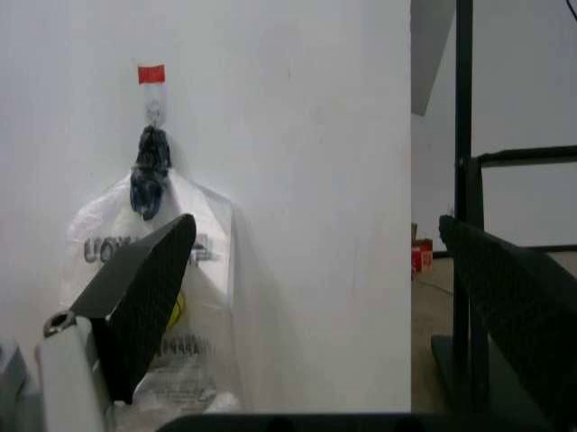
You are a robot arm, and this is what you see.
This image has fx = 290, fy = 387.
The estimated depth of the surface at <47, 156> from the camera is fifty-five centimetres.
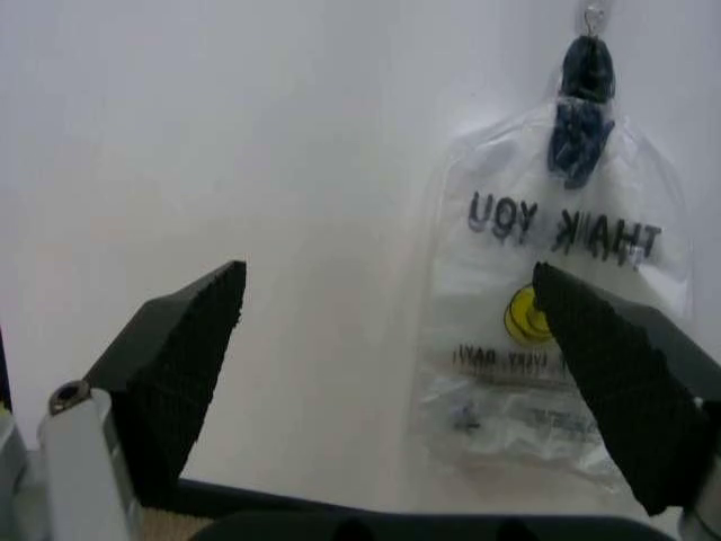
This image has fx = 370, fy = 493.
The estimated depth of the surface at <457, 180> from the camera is forty-five centimetres.
